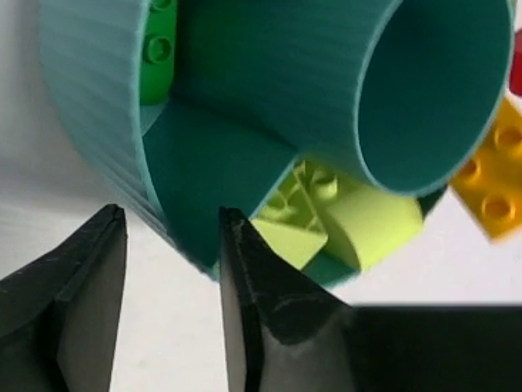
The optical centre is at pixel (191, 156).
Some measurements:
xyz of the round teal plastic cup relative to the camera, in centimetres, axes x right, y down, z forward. (6.4, -3.1, 17.4)
